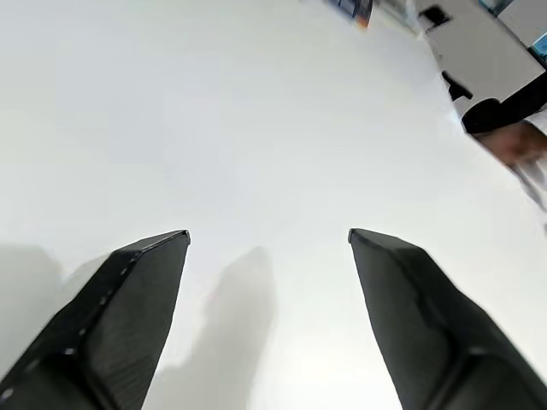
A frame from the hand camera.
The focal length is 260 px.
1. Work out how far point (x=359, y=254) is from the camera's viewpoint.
About 0.094 meters
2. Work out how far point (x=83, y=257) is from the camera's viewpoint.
About 0.109 meters
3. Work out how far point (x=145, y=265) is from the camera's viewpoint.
About 0.070 meters
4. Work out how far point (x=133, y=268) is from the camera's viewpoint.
About 0.064 meters
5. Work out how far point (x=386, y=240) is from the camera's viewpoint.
About 0.079 meters
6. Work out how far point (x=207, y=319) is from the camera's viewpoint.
About 0.118 meters
